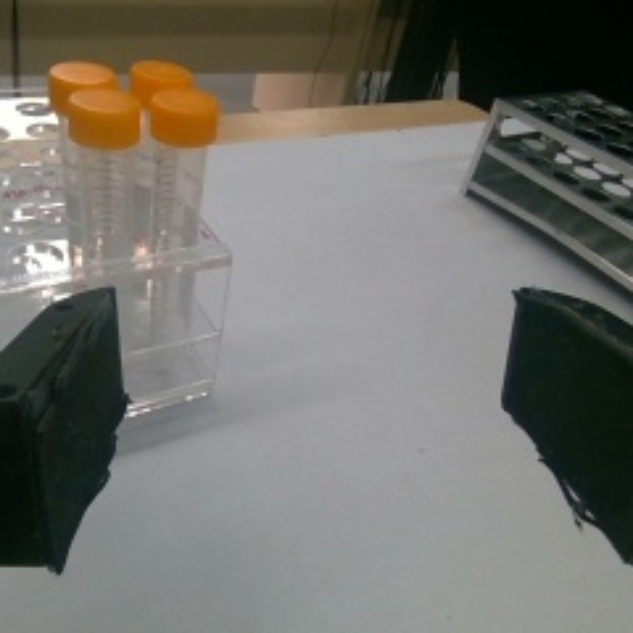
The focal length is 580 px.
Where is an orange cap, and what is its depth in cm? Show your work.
Pixel: (101, 114)
Endpoints: (67, 118), (138, 118)
Span in pixels = 138 - 67 = 71 px
Physical span ≈ 2.0 cm
Distance = focal length · physical span / span in pixels = 580 · 2.0 / 71 = 16.3 cm
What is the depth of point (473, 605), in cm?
19.1
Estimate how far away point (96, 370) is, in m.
0.084
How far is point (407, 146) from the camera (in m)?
0.493
